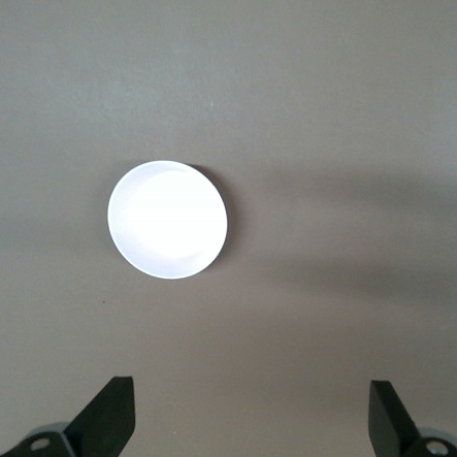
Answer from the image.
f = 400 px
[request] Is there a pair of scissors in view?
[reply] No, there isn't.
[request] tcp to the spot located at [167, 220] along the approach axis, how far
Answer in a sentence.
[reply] The approach depth from the fingertips to the spot located at [167, 220] is about 11.2in.
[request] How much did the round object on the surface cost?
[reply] I can't tell its price from the photo.
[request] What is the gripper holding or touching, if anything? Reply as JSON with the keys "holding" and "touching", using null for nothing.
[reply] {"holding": null, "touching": null}
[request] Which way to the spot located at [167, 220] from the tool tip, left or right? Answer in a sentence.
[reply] In the photo, the spot located at [167, 220] is found to the left of the gripper.
